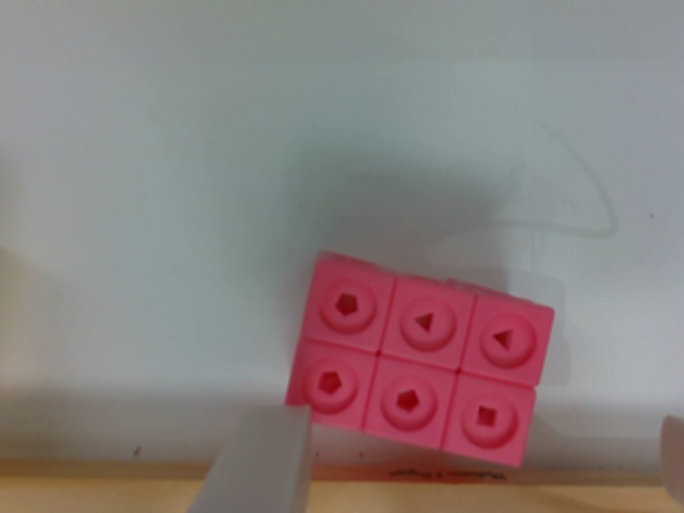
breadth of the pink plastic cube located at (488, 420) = 19 mm.
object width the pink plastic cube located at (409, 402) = 19 mm.
